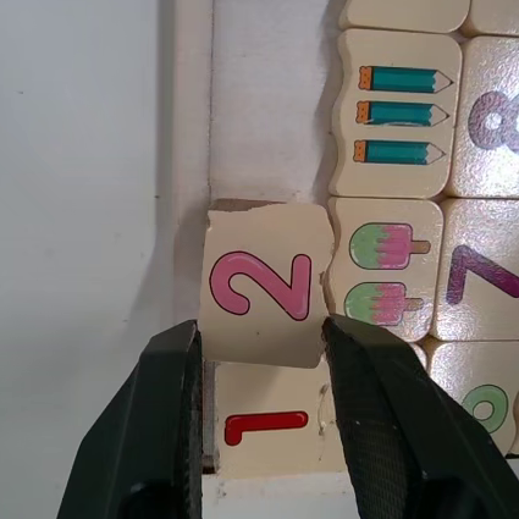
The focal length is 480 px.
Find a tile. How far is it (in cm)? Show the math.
Pixel: (396, 105)
Endpoints: (389, 196), (401, 33)
Size in the image = √((401 − 389)² + (196 − 33)²) = 163 px
Actual size ≈ 3.5 cm
Distance from the camera = focal length × actual size / size in the image = 480 × 3.5 / 163 = 10.3 cm
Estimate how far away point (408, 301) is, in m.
0.117
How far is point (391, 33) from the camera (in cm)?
10.3
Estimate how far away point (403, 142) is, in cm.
10.8
